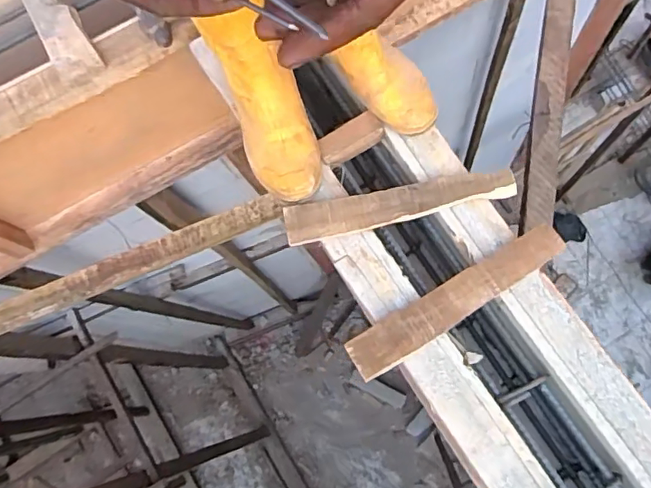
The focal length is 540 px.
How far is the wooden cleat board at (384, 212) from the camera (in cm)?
79.3
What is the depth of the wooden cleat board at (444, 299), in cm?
75.7
